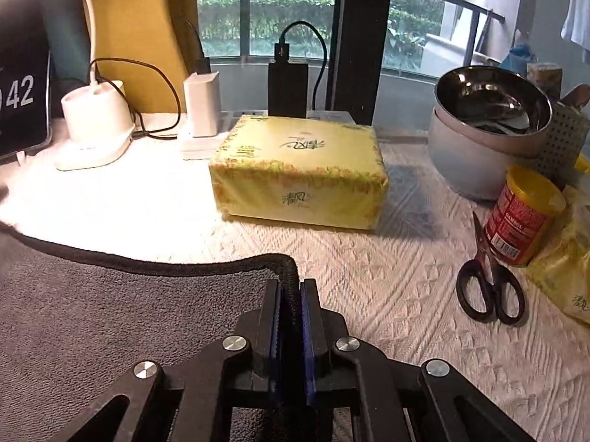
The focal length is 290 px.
The yellow tissue pack at x=299, y=171 measures 4.7 inches across.
In the depth comparison of the red can at x=520, y=215 and the towel at x=82, y=326, the closer one is the towel.
In the real scene, the towel at x=82, y=326 and the yellow tissue pack at x=299, y=171 are separated by 6.6 inches, point to point.
